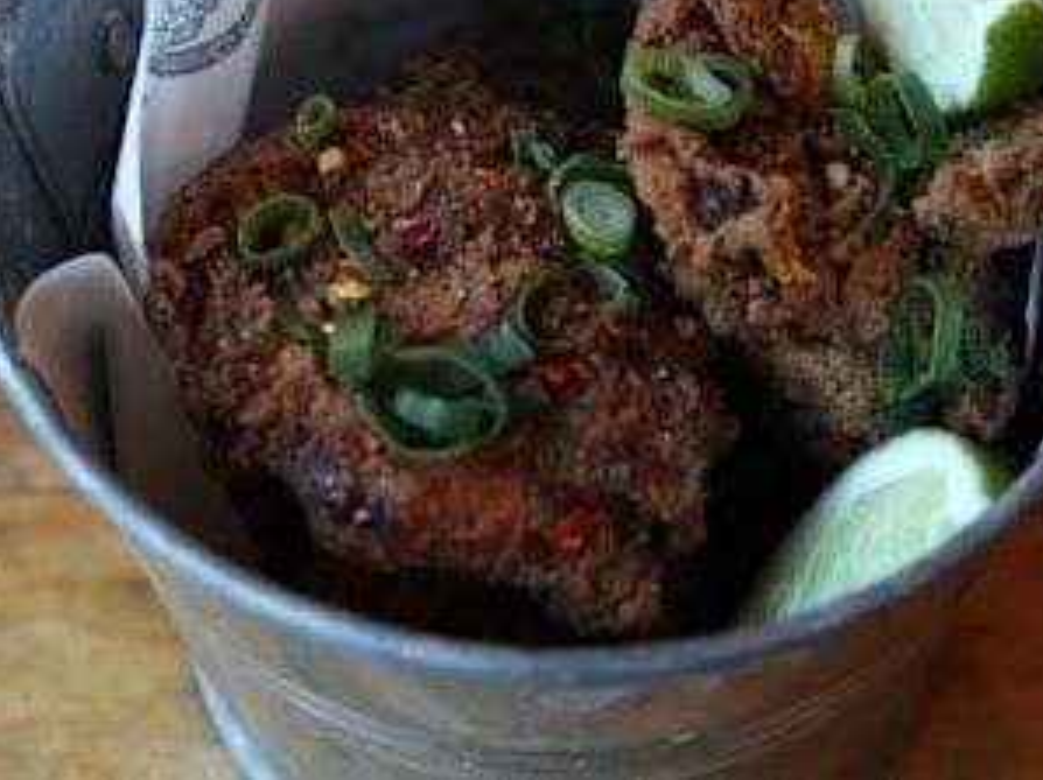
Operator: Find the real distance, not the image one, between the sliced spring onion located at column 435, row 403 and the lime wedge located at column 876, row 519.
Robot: 6.6 centimetres
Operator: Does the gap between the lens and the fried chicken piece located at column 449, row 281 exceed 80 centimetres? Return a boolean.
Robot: False
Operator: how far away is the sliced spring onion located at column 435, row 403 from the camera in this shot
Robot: 45.9 centimetres
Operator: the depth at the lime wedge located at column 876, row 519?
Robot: 47.1 centimetres
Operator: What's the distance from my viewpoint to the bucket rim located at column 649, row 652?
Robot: 41.8 centimetres
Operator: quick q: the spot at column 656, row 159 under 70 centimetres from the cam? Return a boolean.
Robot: True
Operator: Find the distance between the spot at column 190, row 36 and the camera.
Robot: 50.5 centimetres
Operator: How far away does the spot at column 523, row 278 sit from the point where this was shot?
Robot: 47.7 centimetres
